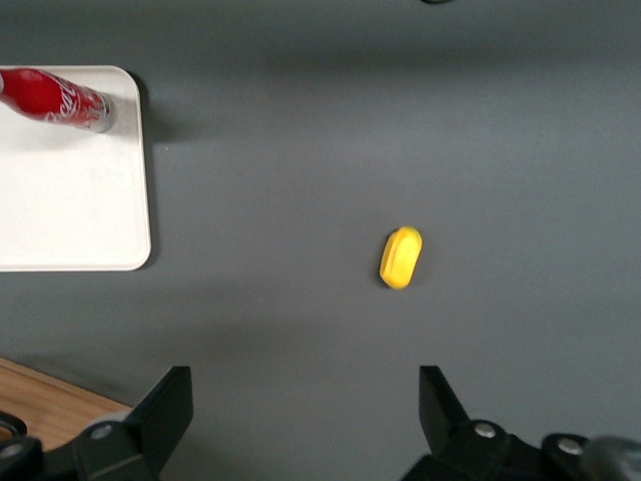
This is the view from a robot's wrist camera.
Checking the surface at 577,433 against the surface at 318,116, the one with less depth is the surface at 318,116.
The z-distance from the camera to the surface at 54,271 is 53 centimeters.
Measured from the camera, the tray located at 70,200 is 51 centimeters away.
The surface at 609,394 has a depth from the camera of 58 centimeters.
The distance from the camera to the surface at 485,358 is 57 centimeters.
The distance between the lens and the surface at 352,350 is 56 centimeters.
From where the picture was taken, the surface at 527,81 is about 51 centimeters away.
